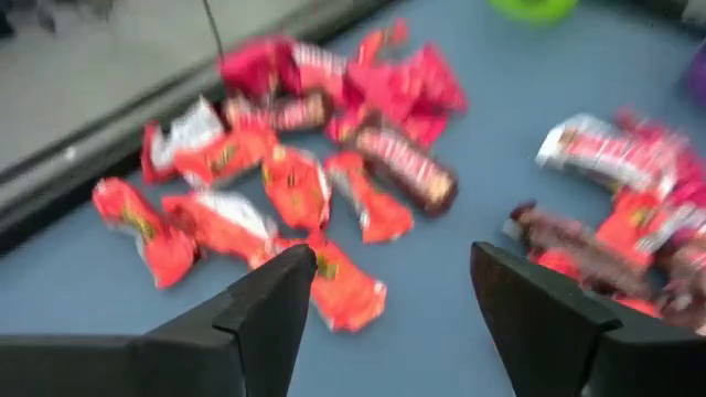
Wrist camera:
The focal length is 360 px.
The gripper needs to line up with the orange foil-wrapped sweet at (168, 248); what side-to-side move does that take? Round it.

I'd say 12 centimeters to the left.

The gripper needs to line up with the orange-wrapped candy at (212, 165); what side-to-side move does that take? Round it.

I'd say 11 centimeters to the left.

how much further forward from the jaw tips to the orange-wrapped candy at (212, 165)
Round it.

13 centimeters more.

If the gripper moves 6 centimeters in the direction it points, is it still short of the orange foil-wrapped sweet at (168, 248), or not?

Yes.

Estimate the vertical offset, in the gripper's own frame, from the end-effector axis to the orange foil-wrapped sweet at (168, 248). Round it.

Move 4 centimeters down.

